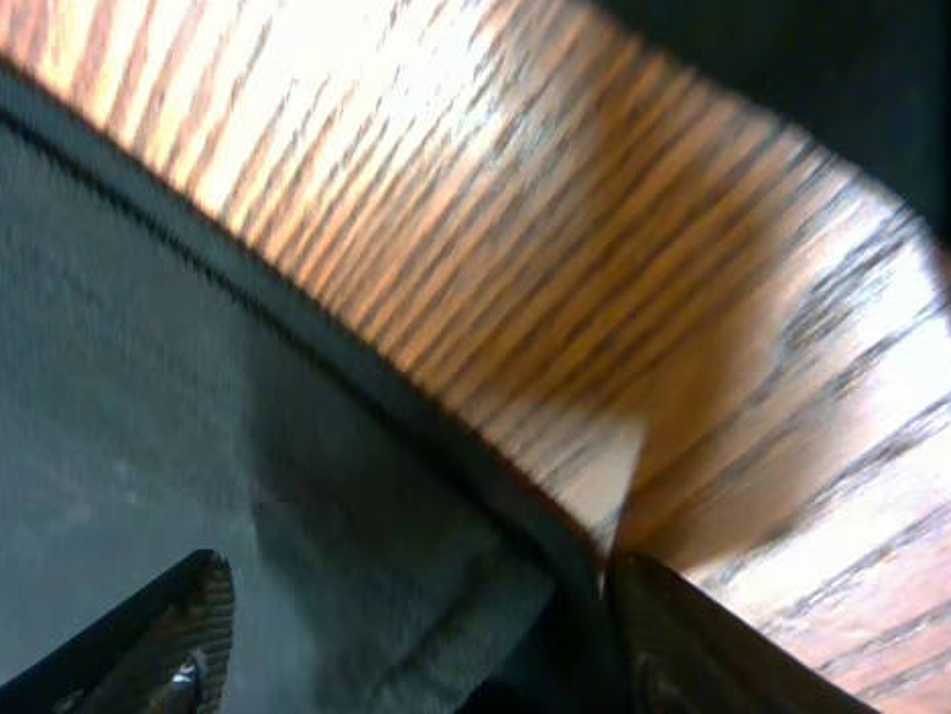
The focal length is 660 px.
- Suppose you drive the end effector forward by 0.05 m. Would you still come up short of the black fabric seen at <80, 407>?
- Nope
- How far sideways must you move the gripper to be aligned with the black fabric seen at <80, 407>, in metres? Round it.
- 0.06 m left
